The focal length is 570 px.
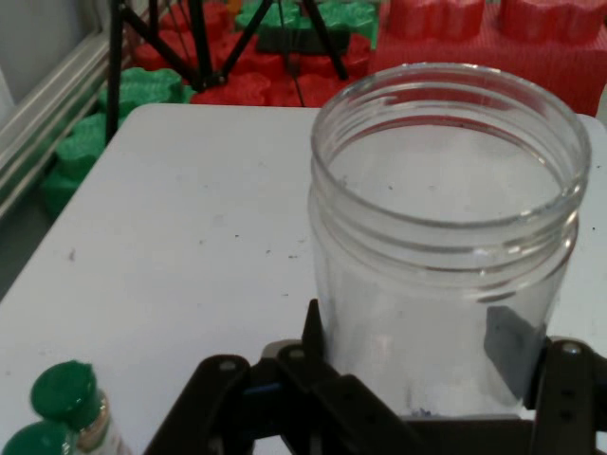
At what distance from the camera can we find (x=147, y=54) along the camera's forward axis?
41.01 inches

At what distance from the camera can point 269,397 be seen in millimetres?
136

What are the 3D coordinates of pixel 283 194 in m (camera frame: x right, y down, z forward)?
(-0.022, -0.036, 0.629)

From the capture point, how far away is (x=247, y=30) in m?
0.89

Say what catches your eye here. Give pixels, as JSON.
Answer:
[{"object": "jar", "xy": [446, 246]}]

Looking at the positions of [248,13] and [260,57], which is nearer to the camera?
[260,57]

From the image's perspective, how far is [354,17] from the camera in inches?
44.84

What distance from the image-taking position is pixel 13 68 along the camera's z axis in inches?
33.37

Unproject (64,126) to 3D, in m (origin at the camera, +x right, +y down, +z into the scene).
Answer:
(-0.355, -0.151, 0.862)

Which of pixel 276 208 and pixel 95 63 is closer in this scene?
pixel 276 208

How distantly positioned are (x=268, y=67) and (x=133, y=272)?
1.871ft

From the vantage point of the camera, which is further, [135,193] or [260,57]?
[260,57]

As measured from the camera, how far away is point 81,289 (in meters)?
0.53

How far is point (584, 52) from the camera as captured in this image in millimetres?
733

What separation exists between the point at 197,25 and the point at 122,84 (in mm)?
178

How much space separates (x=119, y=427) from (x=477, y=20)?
645 mm

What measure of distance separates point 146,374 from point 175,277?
0.353 ft

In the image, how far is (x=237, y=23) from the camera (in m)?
1.14
